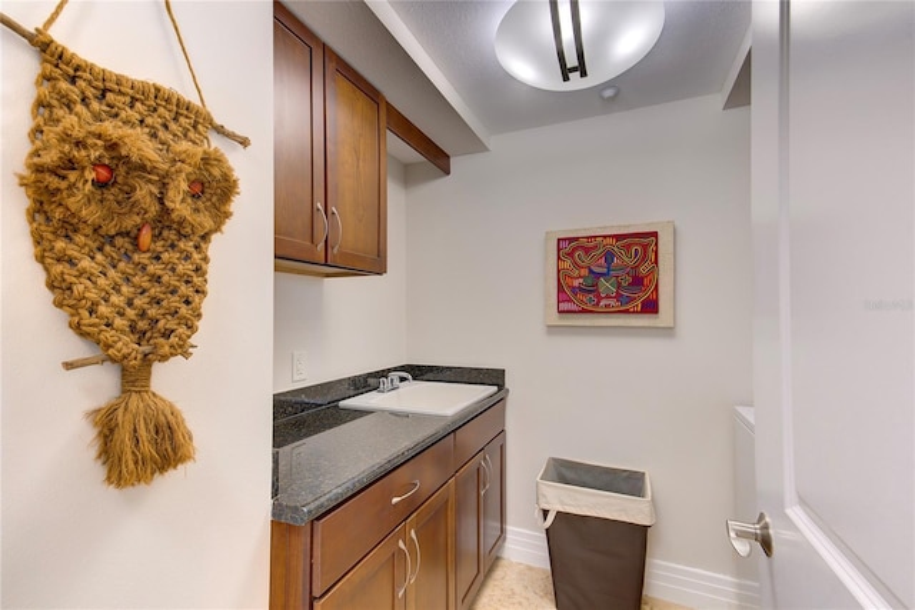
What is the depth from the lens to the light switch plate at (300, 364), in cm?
170.3
